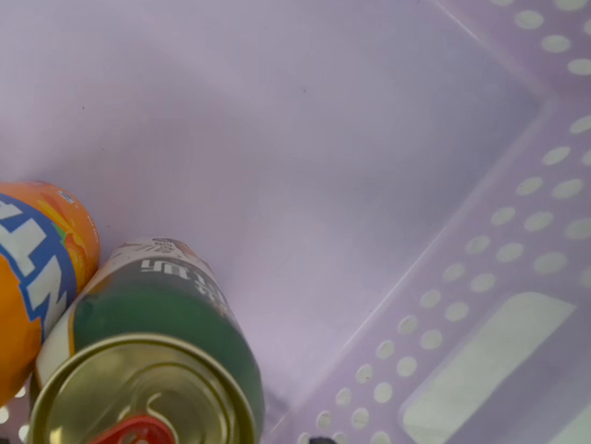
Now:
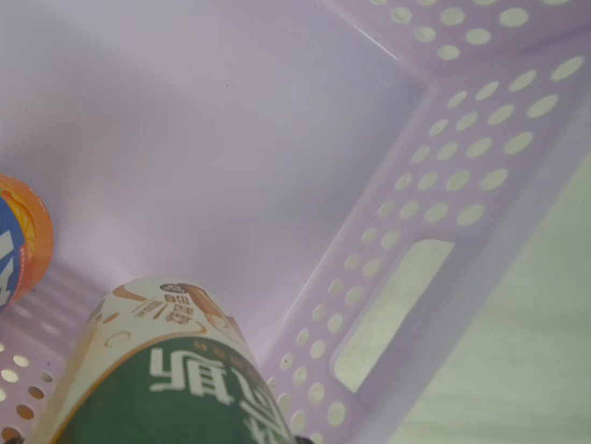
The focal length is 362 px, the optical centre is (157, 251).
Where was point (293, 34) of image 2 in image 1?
[388, 36]
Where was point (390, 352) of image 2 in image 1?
[481, 422]
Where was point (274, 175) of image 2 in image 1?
[348, 194]
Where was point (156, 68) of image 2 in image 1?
[227, 68]
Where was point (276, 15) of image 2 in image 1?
[370, 13]
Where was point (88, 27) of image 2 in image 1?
[155, 19]
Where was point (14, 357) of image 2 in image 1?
hidden
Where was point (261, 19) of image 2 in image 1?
[352, 17]
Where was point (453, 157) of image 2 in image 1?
[576, 198]
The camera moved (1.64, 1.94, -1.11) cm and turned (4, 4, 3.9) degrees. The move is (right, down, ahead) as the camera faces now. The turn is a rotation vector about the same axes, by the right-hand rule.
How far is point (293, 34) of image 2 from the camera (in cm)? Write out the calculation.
In image 1: (388, 36)
Lens distortion: small, but non-square pixels can throw off triangulation
Depth by eye ≈ 19.0 cm
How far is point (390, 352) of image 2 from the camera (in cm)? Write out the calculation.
In image 1: (481, 422)
Lens distortion: small, but non-square pixels can throw off triangulation
Depth by eye ≈ 13.8 cm
